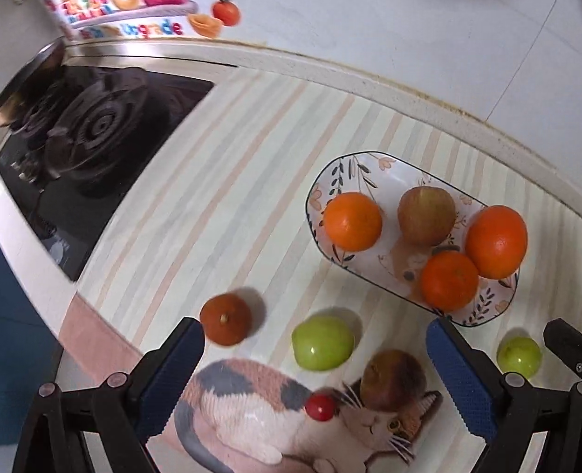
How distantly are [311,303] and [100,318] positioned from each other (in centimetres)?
28.8

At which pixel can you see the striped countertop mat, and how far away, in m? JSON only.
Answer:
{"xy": [228, 182], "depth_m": 0.370}

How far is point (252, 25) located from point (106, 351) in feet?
1.74

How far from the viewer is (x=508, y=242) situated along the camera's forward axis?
233mm

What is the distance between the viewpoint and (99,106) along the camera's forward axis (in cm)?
43.0

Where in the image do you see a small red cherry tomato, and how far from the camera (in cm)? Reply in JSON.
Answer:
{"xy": [320, 408], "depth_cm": 24.4}

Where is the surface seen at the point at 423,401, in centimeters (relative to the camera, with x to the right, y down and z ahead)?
(14.4, 18.5, 25.6)

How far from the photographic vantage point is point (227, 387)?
281mm

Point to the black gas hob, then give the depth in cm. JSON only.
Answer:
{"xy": [93, 145], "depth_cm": 38.8}

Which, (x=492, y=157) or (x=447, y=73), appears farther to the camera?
(x=492, y=157)

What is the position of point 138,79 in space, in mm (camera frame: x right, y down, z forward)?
(-284, -281, 410)

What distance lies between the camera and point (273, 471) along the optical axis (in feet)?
0.79

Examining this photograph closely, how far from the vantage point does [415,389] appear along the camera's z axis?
214 millimetres

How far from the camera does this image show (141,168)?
39.2 cm

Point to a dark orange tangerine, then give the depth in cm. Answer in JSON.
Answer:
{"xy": [224, 319], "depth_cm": 25.5}

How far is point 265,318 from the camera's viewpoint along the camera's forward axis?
306 millimetres

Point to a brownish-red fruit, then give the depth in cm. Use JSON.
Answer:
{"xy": [393, 380], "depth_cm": 21.6}

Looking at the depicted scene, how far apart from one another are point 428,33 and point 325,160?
224mm

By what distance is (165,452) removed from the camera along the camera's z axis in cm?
25.3

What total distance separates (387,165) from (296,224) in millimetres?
137

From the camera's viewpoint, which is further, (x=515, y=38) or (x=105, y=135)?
(x=105, y=135)

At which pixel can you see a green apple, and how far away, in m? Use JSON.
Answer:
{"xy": [322, 343], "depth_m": 0.246}

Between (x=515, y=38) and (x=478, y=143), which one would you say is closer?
(x=515, y=38)
